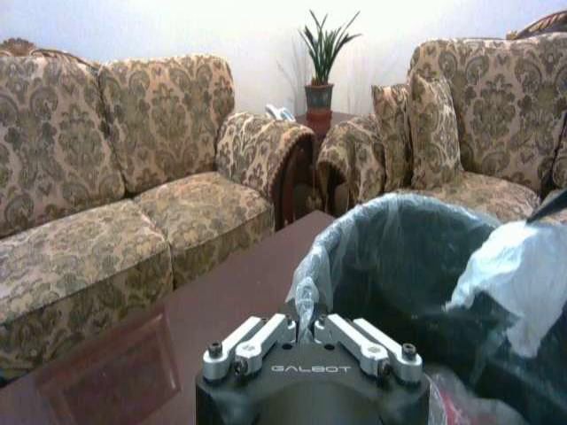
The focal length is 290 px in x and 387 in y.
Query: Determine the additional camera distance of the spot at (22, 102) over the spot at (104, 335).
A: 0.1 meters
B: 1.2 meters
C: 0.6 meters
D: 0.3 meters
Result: C: 0.6 meters
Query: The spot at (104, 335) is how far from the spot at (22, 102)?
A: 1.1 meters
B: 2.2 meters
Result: A: 1.1 meters
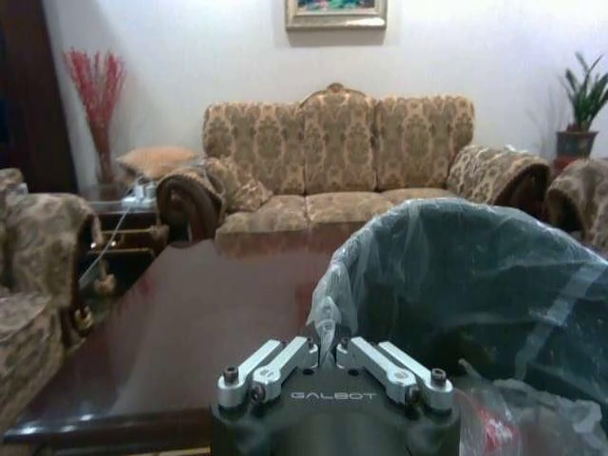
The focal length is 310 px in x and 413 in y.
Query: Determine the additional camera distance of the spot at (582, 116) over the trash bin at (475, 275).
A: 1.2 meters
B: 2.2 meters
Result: B: 2.2 meters
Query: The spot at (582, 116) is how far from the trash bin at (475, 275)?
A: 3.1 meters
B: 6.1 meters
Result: A: 3.1 meters
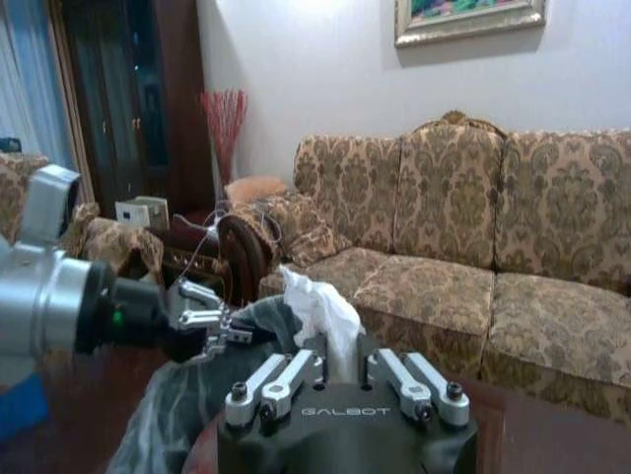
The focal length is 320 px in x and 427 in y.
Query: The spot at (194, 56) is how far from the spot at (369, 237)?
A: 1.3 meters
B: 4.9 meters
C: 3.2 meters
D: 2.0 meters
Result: D: 2.0 meters
